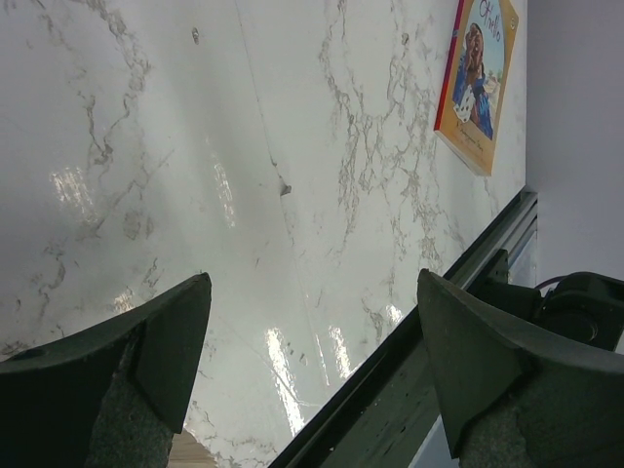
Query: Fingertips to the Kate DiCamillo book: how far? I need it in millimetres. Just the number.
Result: 387
